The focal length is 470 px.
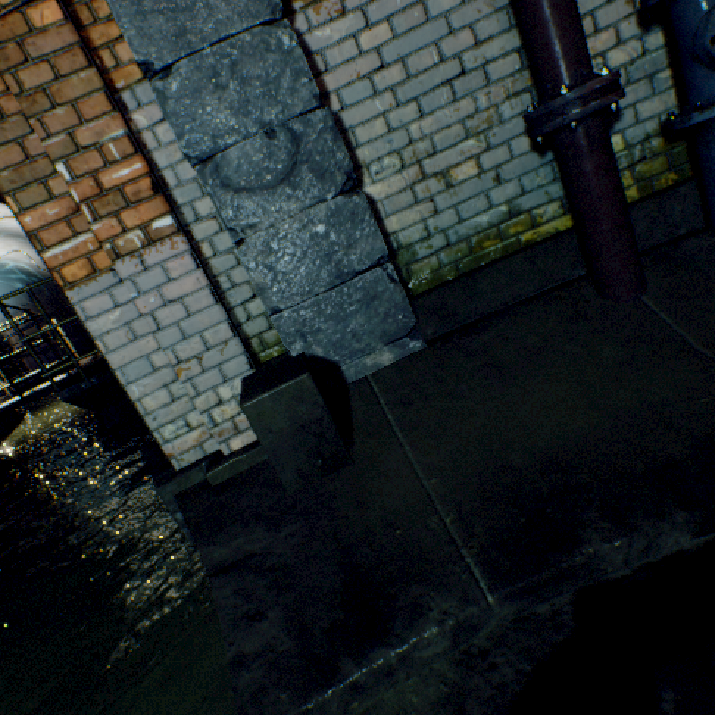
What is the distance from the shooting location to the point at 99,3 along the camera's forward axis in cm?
209

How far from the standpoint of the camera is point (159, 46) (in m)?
2.00

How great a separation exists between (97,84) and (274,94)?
0.76m

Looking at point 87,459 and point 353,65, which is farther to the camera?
point 87,459

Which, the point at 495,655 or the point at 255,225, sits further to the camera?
the point at 255,225

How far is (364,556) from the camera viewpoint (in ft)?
5.52

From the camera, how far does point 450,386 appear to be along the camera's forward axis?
89.1 inches

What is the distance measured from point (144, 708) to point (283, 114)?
97.3 inches

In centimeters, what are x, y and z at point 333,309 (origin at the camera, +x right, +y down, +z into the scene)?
(-12, -24, 236)

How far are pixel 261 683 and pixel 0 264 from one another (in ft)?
57.3

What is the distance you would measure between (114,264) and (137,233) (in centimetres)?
18

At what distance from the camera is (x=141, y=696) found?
5.84 ft

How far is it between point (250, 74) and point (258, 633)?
2.23 meters

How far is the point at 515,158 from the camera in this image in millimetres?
2425

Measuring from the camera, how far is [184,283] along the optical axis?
2.29 meters

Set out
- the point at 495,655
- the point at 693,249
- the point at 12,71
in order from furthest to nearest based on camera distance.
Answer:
the point at 693,249, the point at 12,71, the point at 495,655

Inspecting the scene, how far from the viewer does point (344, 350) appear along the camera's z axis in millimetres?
2418

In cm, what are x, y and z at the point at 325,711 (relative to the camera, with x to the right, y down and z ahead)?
(-9, 98, 129)

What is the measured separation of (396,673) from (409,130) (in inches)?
90.5

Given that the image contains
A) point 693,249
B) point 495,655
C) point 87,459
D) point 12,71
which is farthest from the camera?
point 87,459

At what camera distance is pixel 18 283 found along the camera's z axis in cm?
1552

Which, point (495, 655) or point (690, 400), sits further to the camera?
point (690, 400)

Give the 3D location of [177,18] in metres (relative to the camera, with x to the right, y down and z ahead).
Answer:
(-0.76, -1.42, 1.99)
